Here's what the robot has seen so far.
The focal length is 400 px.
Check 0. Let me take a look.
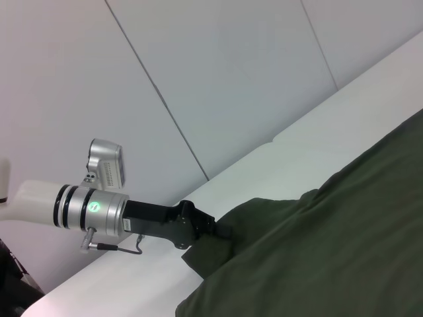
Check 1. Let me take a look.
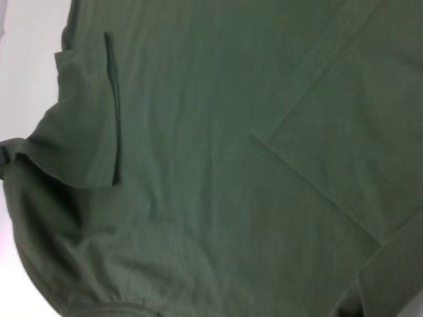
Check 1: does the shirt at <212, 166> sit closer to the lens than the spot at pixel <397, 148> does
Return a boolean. false
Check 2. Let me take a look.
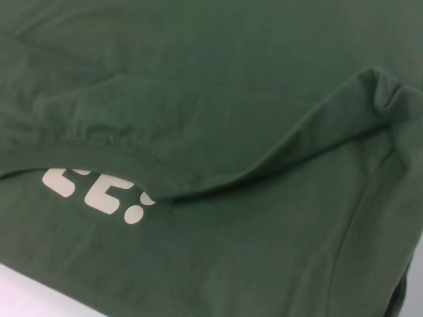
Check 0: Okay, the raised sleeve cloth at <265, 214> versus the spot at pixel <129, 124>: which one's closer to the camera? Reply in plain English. Between the raised sleeve cloth at <265, 214> and the spot at pixel <129, 124>, the one more in the foreground is the raised sleeve cloth at <265, 214>.
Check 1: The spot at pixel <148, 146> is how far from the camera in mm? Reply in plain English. In camera coordinates, the spot at pixel <148, 146> has a depth of 370 mm.
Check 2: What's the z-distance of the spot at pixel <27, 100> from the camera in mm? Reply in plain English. The spot at pixel <27, 100> has a depth from the camera of 369 mm.
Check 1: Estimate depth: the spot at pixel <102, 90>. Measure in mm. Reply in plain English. The estimated depth of the spot at pixel <102, 90> from the camera is 441 mm.
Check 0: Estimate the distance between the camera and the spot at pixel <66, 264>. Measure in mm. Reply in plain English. As far as I can tell, the spot at pixel <66, 264> is 825 mm from the camera.
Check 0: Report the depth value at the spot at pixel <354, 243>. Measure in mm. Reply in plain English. The depth at the spot at pixel <354, 243> is 446 mm.
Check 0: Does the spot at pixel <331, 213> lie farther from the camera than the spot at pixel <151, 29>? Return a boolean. false
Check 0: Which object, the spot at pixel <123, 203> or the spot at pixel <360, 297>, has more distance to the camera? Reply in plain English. Given the spot at pixel <123, 203> and the spot at pixel <360, 297>, the farther one from the lens is the spot at pixel <123, 203>.
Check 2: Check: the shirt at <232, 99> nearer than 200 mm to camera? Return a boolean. false
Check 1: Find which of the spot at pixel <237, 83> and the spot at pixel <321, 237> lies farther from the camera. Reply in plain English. Comparing how far the spot at pixel <237, 83> and the spot at pixel <321, 237> are from the camera, the farther is the spot at pixel <237, 83>.
